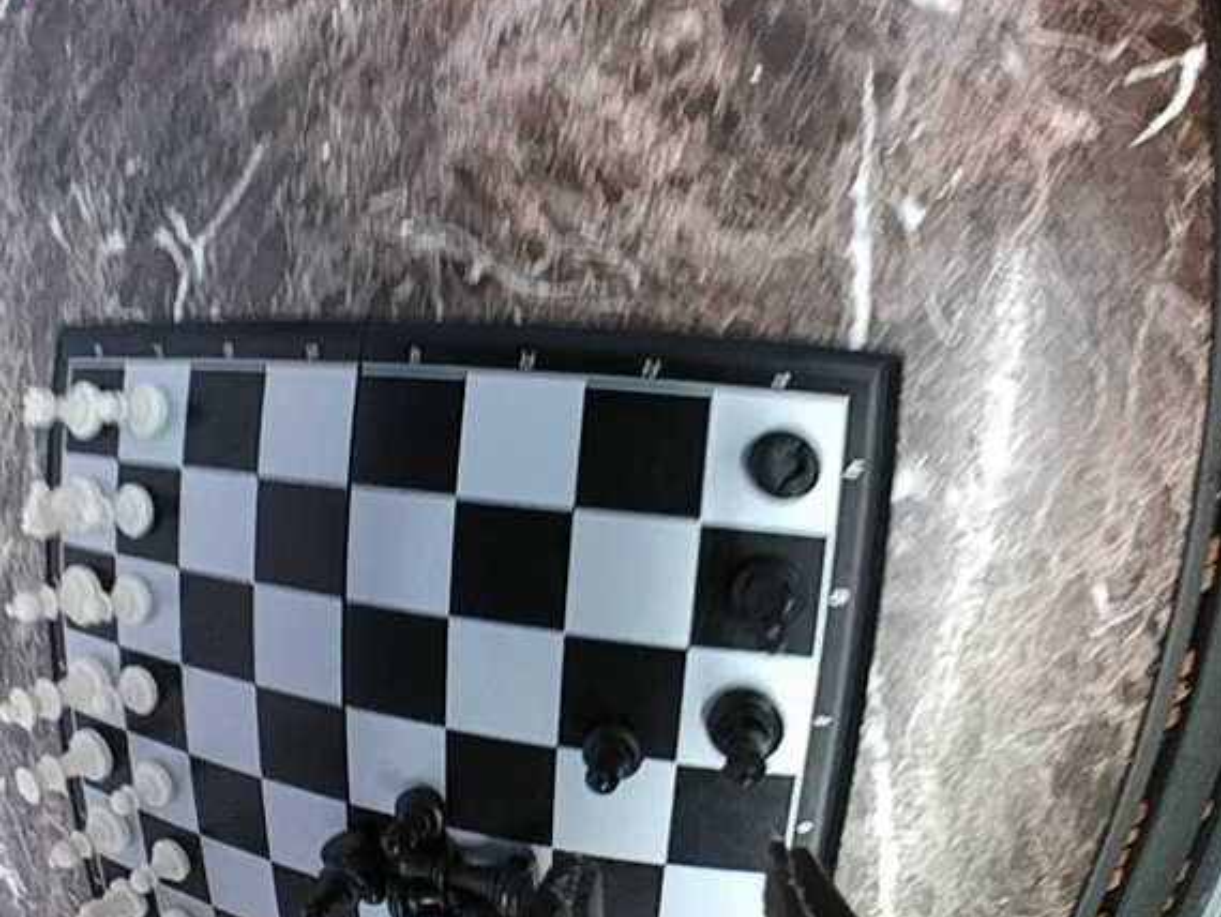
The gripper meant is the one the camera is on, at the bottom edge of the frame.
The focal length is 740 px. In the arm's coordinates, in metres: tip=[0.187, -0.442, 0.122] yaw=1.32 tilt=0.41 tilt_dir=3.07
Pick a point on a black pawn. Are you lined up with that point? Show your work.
Black pawn: at (744, 725)
Where the gripper would land: (709, 705)
Gap right in the image ≈ 0.008 m
Gap up in the image ≈ -0.002 m
Image right, in the arm's axes = (cos(yaw), sin(yaw)) = (cos(1.32), sin(1.32)) = (0.248, 0.969)
Image up, in the arm's axes = (-sin(yaw), cos(yaw)) = (-0.969, 0.248)
Move = gap right × image right + gap up × image up = 0.008 × (0.248, 0.969) + (-0.002) × (-0.969, 0.248) = (0.004, 0.007) m
Goal = tip + move = (0.187, -0.442) + (0.004, 0.007) = (0.191, -0.435) m
Distance to move = √(0.004² + 0.007²) = 0.008 m
Lined up (within 0.02 m)? 0.008 < 0.02, so yes
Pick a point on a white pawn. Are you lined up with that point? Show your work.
White pawn: at (168, 866)
Where the gripper would land: (709, 705)
Gap right in the image ≈ -0.188 m
Gap up in the image ≈ -0.075 m
Image right, in the arm's axes = (cos(yaw), sin(yaw)) = (cos(1.32), sin(1.32)) = (0.248, 0.969)
Image up, in the arm's axes = (-sin(yaw), cos(yaw)) = (-0.969, 0.248)
Move = gap right × image right + gap up × image up = -0.188 × (0.248, 0.969) + (-0.075) × (-0.969, 0.248) = (0.026, -0.201) m
Goal = tip + move = (0.187, -0.442) + (0.026, -0.201) = (0.213, -0.643) m
Distance to move = √(0.026² + (-0.201)²) = 0.203 m
Lined up (within 0.02 m)? 0.203 ≥ 0.02, so no
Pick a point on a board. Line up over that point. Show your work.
Board: at (440, 549)
Where the gripper would land: (709, 705)
Gap right in the image ≈ -0.070 m
Gap up in the image ≈ 0.040 m
Image right, in the arm's axes = (cos(yaw), sin(yaw)) = (cos(1.32), sin(1.32)) = (0.248, 0.969)
Image up, in the arm's axes = (-sin(yaw), cos(yaw)) = (-0.969, 0.248)
Move = gap right × image right + gap up × image up = -0.070 × (0.248, 0.969) + 0.040 × (-0.969, 0.248) = (-0.056, -0.058) m
Goal = tip + move = (0.187, -0.442) + (-0.056, -0.058) = (0.131, -0.500) m
Distance to move = √((-0.056)² + (-0.058)²) = 0.081 m
Lined up already (within 0.02 m)? 0.081 ≥ 0.02, so no
